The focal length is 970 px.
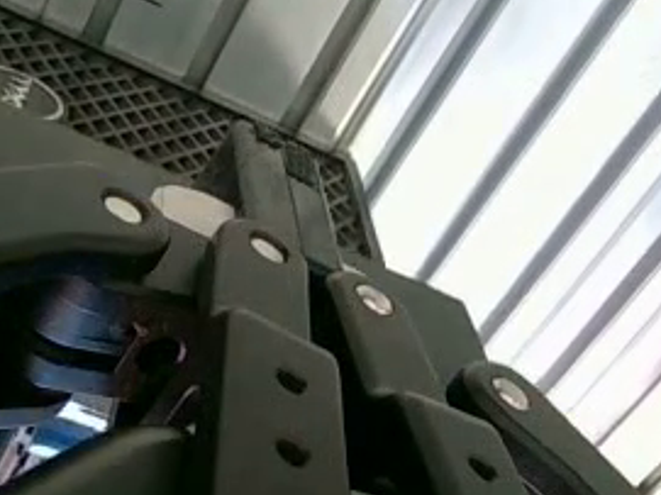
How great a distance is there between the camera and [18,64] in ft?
0.960

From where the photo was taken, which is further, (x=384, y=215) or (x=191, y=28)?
(x=384, y=215)

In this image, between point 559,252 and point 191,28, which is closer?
point 191,28

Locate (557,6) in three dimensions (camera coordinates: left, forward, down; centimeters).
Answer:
(-7.8, 35.2, -8.5)

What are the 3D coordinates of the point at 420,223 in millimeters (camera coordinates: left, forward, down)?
(-34, 390, -10)

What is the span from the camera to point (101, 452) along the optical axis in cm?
8.2

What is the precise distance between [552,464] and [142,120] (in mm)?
221

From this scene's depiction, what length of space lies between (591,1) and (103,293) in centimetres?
28.6

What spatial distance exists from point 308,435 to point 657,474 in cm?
42.3

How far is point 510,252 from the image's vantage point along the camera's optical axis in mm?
401

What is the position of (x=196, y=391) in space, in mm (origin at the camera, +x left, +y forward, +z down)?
(13, 93, 14)

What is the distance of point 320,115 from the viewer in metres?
0.361

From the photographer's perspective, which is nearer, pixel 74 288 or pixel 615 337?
pixel 74 288

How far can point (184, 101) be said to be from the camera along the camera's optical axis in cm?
33.7

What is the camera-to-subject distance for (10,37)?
30.9cm

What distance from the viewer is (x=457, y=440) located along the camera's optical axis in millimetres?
100

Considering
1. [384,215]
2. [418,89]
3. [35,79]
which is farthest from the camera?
[384,215]

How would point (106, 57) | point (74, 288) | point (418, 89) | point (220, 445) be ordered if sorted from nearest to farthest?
point (220, 445)
point (74, 288)
point (106, 57)
point (418, 89)

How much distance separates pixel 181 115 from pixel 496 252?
0.479 feet

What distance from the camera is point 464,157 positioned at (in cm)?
37.7

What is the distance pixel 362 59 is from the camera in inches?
13.87

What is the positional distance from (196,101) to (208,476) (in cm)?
27.4
